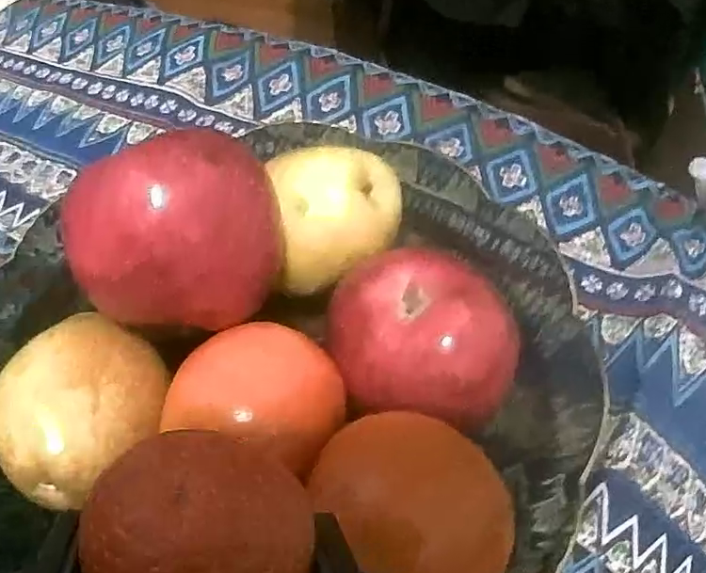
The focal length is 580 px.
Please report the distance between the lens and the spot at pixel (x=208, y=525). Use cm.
8.5

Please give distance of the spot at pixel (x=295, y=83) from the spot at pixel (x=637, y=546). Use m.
0.293

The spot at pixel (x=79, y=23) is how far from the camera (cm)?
38.6

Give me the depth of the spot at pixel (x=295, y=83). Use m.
0.333

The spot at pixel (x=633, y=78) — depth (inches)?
24.4

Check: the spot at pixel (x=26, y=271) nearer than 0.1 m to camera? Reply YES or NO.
NO

